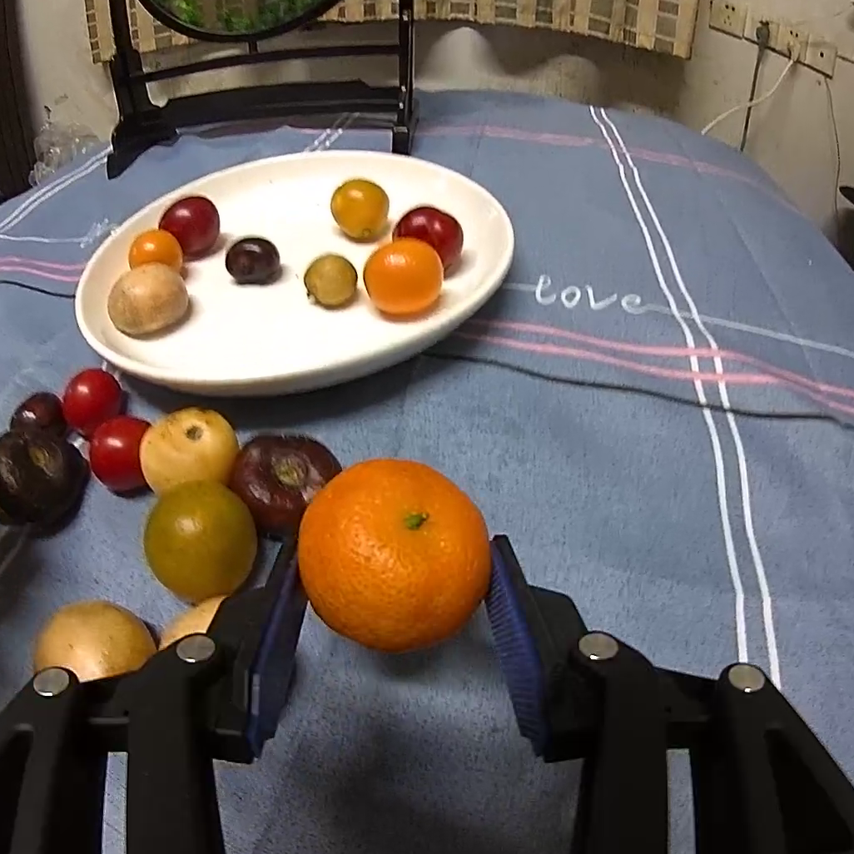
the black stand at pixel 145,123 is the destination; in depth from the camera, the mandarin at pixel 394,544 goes farther
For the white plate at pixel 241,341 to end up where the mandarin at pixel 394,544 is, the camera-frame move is 8.0 cm to the right, 6.6 cm down and 15.2 cm back.
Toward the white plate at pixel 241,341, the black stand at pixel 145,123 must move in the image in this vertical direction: down.
